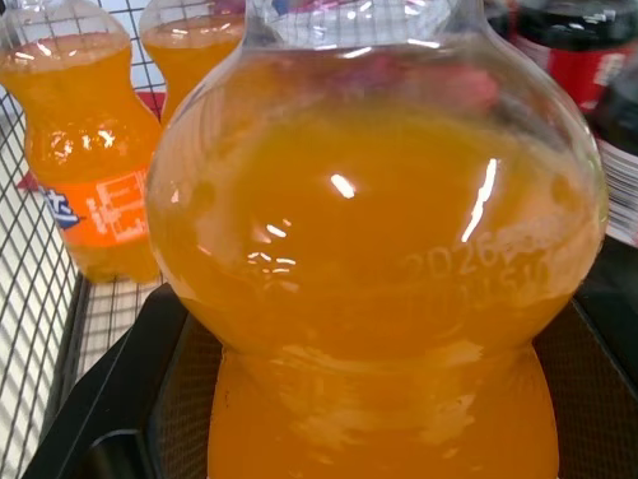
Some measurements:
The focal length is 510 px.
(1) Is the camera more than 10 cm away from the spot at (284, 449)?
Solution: no
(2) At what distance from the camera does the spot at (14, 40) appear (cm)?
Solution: It's roughly 20.4 cm from the lens.
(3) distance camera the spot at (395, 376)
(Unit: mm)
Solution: I'd estimate 63 mm.
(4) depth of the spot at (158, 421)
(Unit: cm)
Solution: The depth is 5.9 cm.
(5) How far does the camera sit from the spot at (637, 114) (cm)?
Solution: Close to 16.2 cm.
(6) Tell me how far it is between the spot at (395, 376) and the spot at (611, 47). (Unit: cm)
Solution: I get 24.9 cm.
